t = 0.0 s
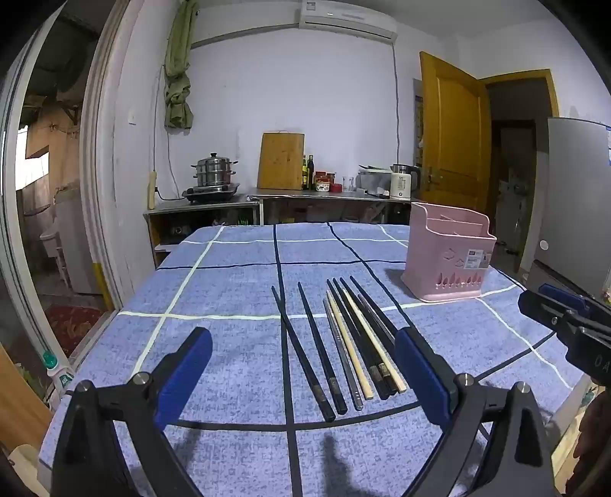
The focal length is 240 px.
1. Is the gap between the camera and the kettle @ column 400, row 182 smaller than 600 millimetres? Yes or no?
No
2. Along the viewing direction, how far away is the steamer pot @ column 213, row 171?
1311 millimetres
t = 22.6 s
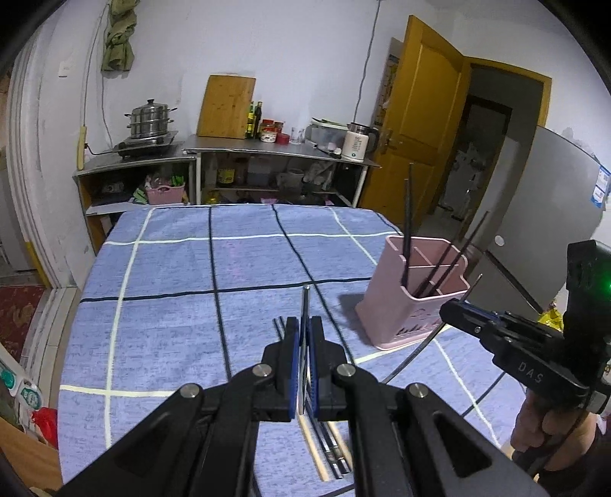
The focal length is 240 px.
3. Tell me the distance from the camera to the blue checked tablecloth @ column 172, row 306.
303 millimetres
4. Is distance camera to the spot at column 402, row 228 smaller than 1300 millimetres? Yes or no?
No
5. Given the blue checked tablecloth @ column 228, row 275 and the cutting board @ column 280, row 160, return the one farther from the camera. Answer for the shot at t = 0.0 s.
The cutting board
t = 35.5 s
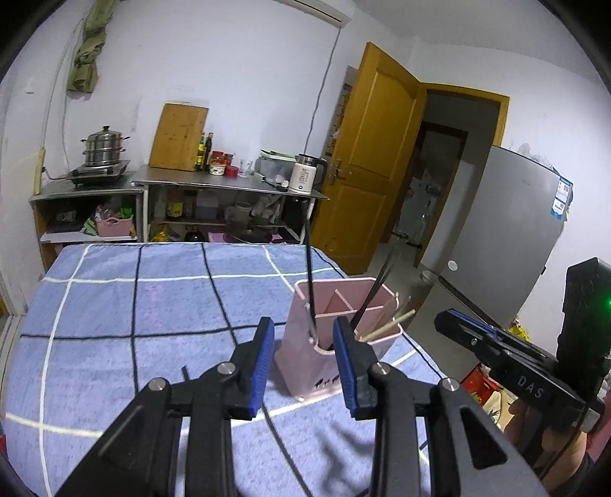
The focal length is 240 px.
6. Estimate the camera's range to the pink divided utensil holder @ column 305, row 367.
264 millimetres
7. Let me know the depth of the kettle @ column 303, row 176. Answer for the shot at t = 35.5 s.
1330 millimetres
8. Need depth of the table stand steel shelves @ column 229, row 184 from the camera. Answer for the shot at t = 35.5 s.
1201 millimetres
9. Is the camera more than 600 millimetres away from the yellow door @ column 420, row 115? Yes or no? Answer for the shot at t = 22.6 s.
Yes
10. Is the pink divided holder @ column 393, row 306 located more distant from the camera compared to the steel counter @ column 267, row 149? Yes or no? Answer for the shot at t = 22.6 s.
No
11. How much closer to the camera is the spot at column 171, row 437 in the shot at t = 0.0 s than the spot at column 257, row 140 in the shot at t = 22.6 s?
1221 millimetres
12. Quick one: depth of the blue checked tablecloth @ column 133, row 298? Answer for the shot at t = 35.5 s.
342 millimetres
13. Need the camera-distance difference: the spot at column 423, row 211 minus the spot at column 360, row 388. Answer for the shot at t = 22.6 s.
1906 millimetres
